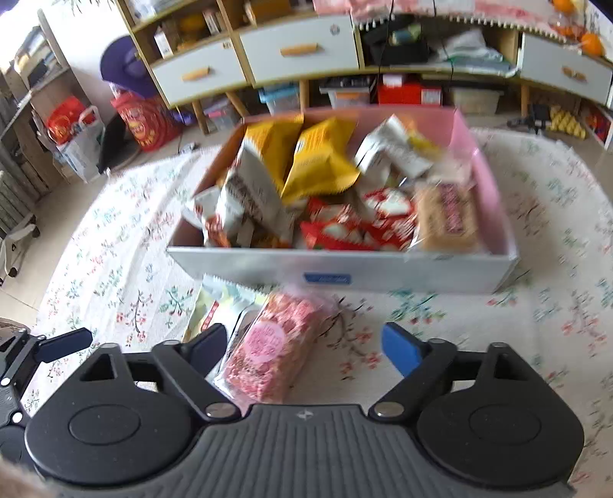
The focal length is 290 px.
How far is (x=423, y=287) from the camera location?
0.178 m

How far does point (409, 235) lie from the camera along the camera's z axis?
176mm

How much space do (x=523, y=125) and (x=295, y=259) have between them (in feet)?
3.321

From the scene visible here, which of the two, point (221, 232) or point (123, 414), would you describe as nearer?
point (123, 414)

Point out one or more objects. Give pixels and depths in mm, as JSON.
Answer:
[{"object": "pale yellow-green snack pack", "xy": [218, 307], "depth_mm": 192}, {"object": "pink snack pack", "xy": [272, 345], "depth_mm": 150}, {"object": "floor", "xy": [164, 151], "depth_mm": 1138}]

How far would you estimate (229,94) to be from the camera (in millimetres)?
926

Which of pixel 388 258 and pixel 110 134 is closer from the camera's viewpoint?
pixel 388 258

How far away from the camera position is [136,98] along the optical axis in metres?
0.954

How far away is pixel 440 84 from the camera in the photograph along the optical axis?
2.429 feet

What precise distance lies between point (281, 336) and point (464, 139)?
0.816 feet

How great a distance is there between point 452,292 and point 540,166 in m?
0.214

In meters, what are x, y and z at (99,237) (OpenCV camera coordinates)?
(-0.287, -0.033, 0.323)

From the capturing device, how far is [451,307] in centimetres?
17.0

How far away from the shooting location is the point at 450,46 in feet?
2.073

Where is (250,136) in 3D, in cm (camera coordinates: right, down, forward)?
(-5.2, -12.1, 25.7)

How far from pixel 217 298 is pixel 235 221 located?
0.188 feet

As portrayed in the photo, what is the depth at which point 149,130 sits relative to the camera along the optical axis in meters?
1.101

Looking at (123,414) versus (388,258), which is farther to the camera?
(388,258)
